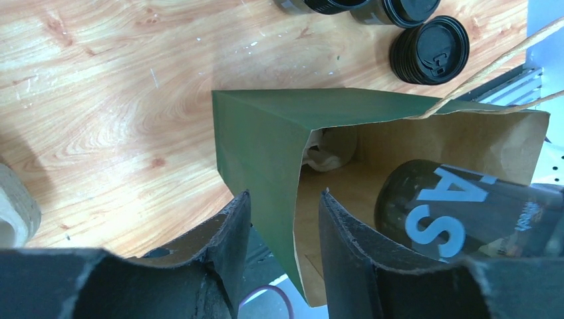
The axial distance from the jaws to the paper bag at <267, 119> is 6 centimetres.
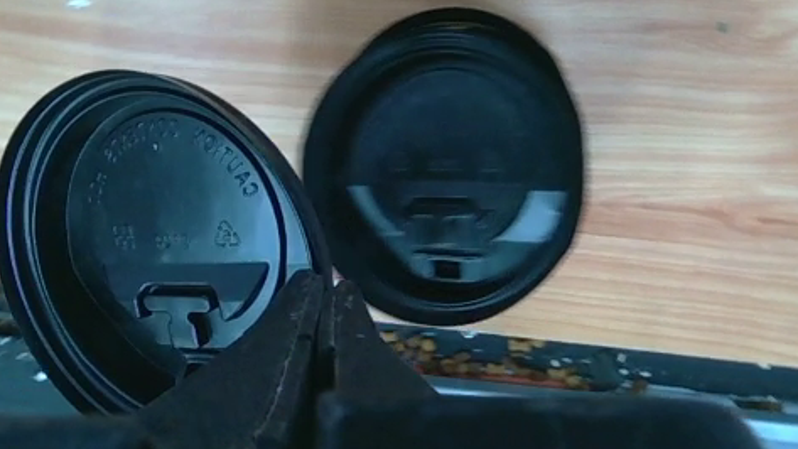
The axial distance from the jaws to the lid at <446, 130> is 8 centimetres.
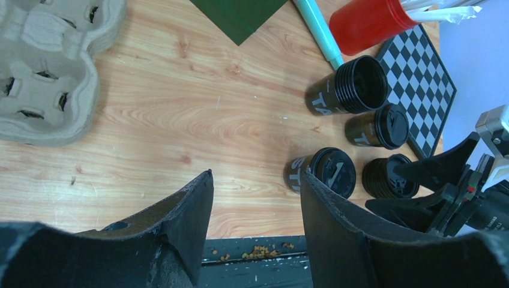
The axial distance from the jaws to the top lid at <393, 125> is 25 centimetres.
